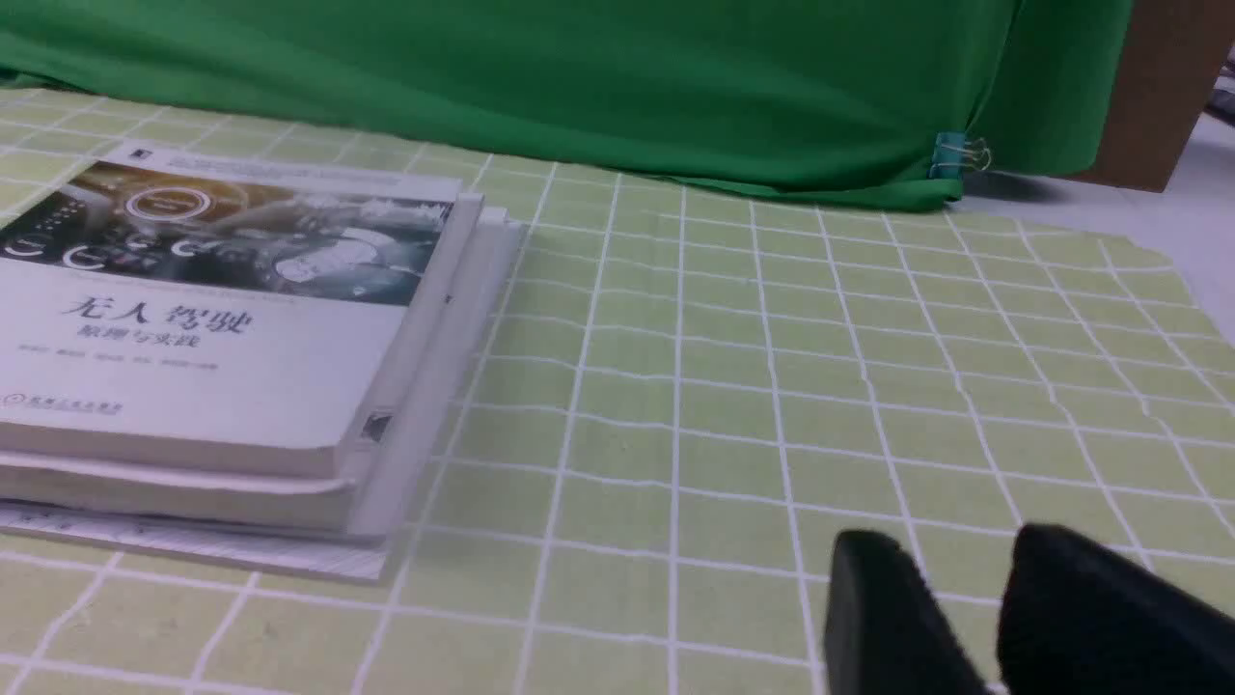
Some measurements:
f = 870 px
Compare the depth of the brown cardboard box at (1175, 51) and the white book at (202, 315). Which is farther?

the brown cardboard box

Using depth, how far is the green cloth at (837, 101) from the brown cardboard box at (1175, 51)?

25.2 cm

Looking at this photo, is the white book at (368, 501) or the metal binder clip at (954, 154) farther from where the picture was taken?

the metal binder clip

